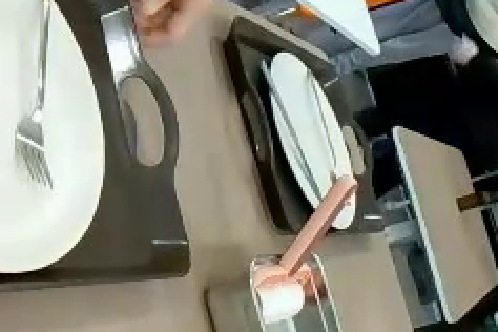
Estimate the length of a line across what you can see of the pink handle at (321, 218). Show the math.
Real size ≈ 10.8 cm
Opposite edges: (284, 272), (350, 178)
Size in the image = √((350 - 284)² + (272 - 178)²) = 115 px
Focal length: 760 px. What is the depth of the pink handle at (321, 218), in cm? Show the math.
Distance from the camera = focal length · real size / size in the image = 760 · 10.8 / 115 = 71.4 cm
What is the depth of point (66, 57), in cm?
55.9
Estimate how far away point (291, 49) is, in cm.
107.4
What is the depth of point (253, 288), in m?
0.658
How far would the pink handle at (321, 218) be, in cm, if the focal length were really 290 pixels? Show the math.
Distance from the camera = focal length · real size / size in the image = 290 · 10.8 / 115 = 27.2 cm
